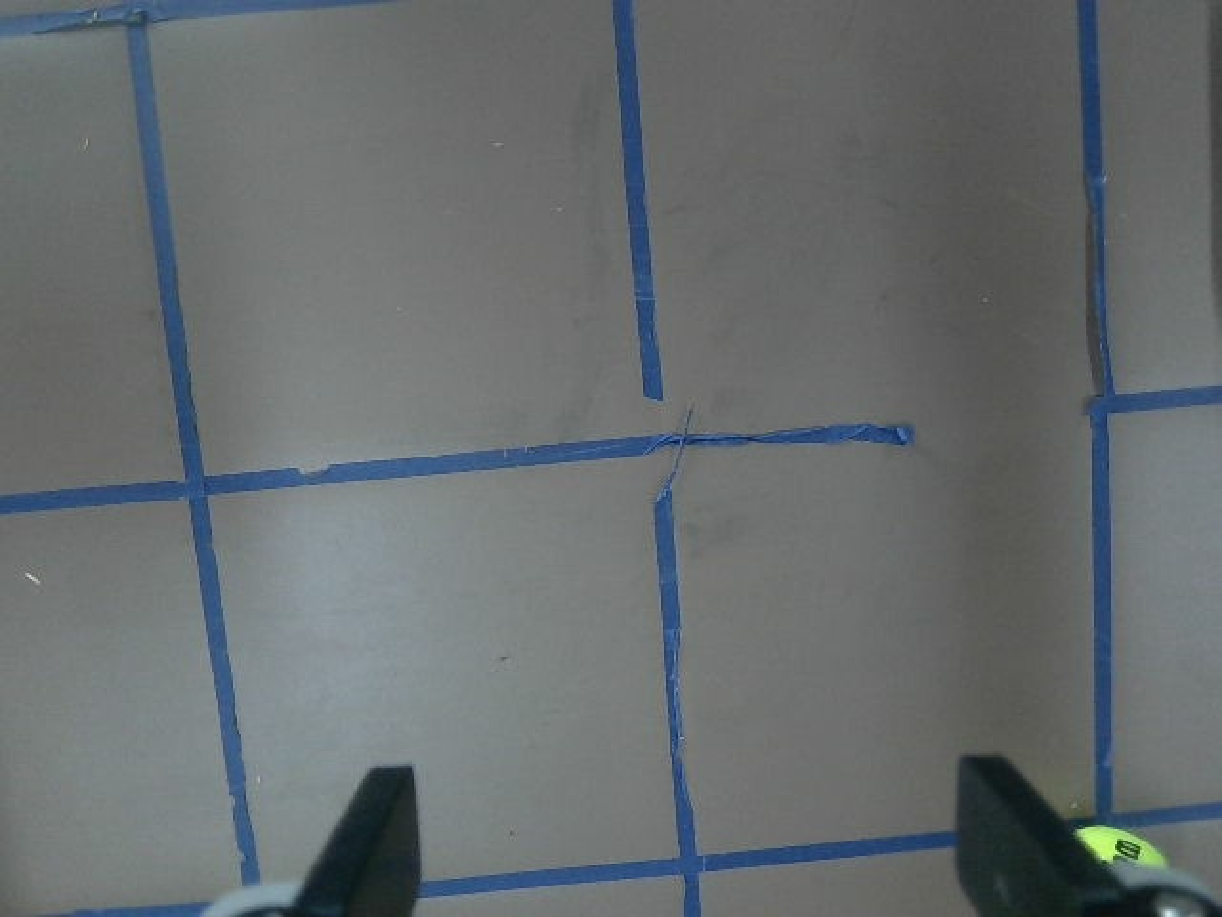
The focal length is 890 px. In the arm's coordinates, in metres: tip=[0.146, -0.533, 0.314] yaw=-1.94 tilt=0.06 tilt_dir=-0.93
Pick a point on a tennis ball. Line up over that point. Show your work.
Tennis ball: at (1138, 851)
Spot straight below the gripper: (624, 538)
Error right in the image ~ 0.263 m
Error up in the image ~ -0.166 m
Image right, in the arm's axes = (cos(yaw), sin(yaw)) = (cos(-1.94), sin(-1.94)) = (-0.361, -0.933)
Image up, in the arm's axes = (-sin(yaw), cos(yaw)) = (0.933, -0.361)
Move = error right * image right + error up * image up = 0.263 * (-0.361, -0.933) + (-0.166) * (0.933, -0.361) = (-0.250, -0.185) m
Target = tip + move = (0.146, -0.533) + (-0.250, -0.185) = (-0.104, -0.718) m
Length of the move = sqrt((-0.250)**2 + (-0.185)**2) = 0.311 m
Lined up before the move (within 0.02 m)? 0.311 >= 0.02, so no
